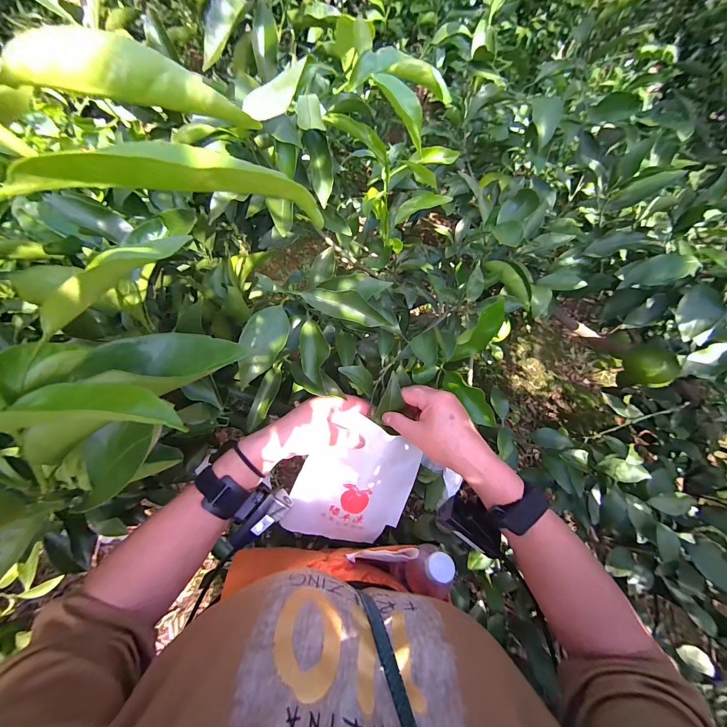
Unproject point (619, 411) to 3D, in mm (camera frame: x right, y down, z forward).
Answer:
(475, 89, 593)

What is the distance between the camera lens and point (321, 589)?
0.279 metres

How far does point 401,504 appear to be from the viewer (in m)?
0.461

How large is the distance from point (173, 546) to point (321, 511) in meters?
0.199

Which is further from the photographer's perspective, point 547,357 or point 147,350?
point 547,357

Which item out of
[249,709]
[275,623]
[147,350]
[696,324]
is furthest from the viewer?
[696,324]

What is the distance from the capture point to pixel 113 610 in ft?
0.863

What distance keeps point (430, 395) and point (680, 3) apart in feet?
1.925

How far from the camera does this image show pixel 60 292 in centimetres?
11.5

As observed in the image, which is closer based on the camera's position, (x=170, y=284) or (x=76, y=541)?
(x=76, y=541)

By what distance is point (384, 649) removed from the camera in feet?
0.791

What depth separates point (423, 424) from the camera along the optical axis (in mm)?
349

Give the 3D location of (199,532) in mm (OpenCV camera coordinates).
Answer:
(-160, 164, 312)

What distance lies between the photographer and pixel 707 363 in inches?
17.04

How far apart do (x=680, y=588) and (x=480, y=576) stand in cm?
31.6

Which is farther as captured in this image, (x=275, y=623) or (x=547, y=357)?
(x=547, y=357)

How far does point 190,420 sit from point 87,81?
33.9 cm

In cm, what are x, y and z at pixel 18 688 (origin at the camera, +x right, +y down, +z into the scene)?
(-21.5, 20.2, 19.9)

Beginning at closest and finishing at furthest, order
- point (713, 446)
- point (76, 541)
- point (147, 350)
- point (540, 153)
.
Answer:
1. point (147, 350)
2. point (76, 541)
3. point (540, 153)
4. point (713, 446)

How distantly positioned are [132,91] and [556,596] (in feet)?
1.418

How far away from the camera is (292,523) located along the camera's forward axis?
46.0 cm

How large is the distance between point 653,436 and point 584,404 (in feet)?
2.681

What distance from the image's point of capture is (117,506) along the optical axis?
452 mm
